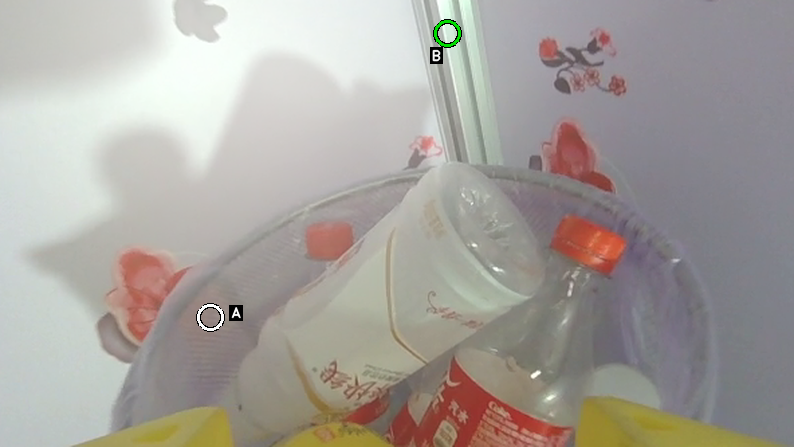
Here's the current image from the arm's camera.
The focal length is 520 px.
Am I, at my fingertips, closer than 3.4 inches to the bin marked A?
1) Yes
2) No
2) No
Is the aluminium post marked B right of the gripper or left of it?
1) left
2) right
2) right
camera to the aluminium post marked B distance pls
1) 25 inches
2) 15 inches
2) 15 inches
